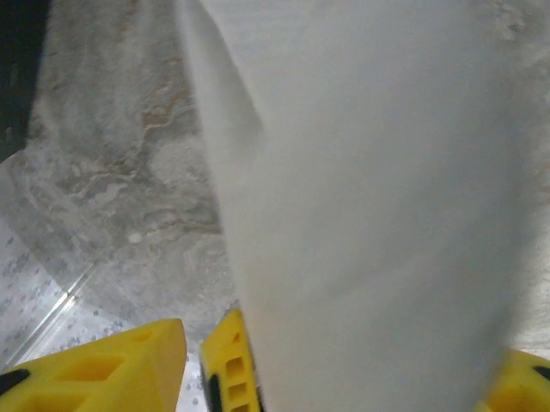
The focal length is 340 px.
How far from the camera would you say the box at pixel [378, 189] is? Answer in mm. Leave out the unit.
166
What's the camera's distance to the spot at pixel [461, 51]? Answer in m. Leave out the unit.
0.122
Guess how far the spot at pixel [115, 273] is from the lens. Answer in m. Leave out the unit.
0.496
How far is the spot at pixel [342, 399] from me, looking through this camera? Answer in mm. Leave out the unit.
209
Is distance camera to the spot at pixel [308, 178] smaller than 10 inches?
Yes
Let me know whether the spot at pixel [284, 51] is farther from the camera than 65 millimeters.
Yes
